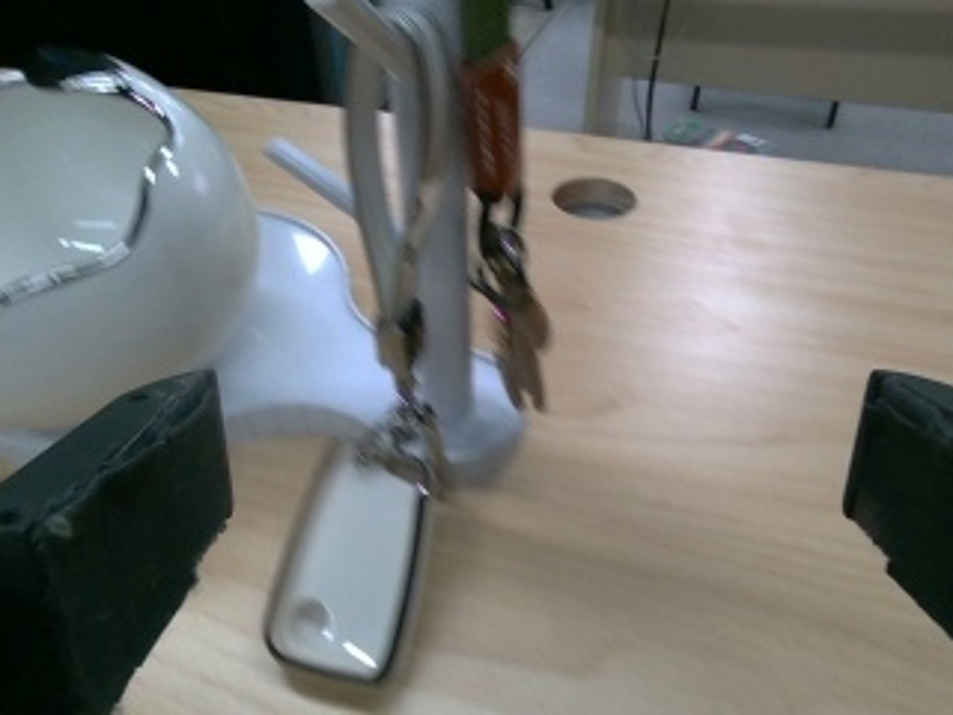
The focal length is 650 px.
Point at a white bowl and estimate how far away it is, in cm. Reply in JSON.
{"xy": [58, 221], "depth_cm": 26.1}
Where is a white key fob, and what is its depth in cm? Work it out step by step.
Location: (352, 570)
Opposite edges: (322, 671), (384, 472)
Size in pixels = √((384 - 322)² + (671 - 472)²) = 208 px
Physical size ≈ 5.7 cm
Depth = focal length · physical size / size in pixels = 650 · 5.7 / 208 = 17.8 cm
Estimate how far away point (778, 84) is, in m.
1.306
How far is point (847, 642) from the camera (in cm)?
18.9
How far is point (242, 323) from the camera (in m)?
0.278
